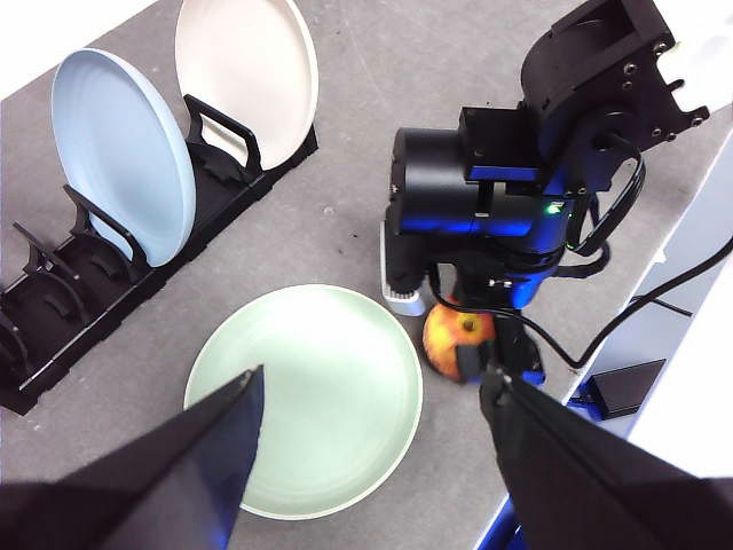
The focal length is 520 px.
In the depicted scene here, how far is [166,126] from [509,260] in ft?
0.944

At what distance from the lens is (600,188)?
288 millimetres

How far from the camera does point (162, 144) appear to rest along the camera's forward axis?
0.462m

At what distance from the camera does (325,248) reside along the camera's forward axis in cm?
54.3

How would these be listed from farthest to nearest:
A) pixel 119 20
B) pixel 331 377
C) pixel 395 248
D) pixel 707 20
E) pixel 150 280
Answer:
pixel 119 20 → pixel 150 280 → pixel 331 377 → pixel 395 248 → pixel 707 20

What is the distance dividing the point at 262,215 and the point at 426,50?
0.330 metres

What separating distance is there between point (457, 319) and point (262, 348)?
18.4 centimetres

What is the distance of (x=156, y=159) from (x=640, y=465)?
0.489 m

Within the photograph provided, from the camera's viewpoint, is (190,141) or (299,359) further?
(190,141)

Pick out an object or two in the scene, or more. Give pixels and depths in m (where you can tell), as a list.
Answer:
- beige plate (247, 69): 0.557 m
- rack (113, 288): 0.519 m
- light blue plate (120, 149): 0.511 m
- cable (638, 303)

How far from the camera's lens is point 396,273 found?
0.362 m

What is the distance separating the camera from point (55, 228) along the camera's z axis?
0.587m

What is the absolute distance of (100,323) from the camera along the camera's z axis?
1.634ft

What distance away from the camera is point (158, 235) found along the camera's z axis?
514mm

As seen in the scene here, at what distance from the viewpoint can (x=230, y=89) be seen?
0.569 metres

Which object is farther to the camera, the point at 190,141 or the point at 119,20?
the point at 119,20

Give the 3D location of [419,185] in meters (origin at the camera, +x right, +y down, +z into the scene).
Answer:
(0.025, -0.051, 0.291)

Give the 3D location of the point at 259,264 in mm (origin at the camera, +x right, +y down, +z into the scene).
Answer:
(-120, -12, 538)
